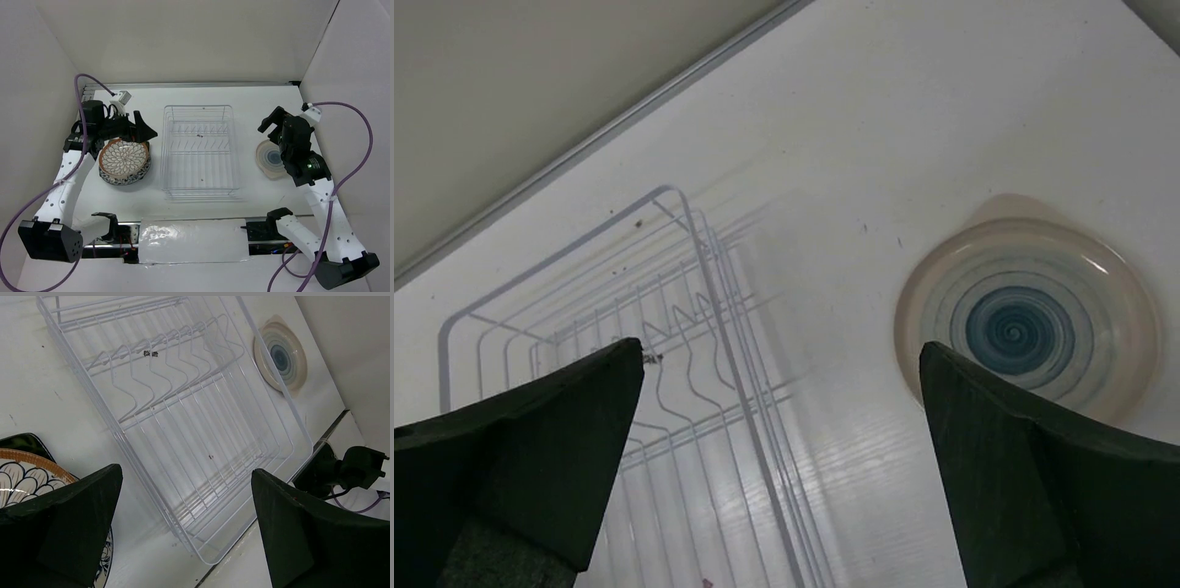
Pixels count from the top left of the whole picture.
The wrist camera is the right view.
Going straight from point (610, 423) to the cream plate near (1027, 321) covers 34.5 cm.
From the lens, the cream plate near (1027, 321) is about 38.1 cm away.
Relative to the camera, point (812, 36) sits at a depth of 55.0 cm.
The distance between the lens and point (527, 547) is 8.8 cm.
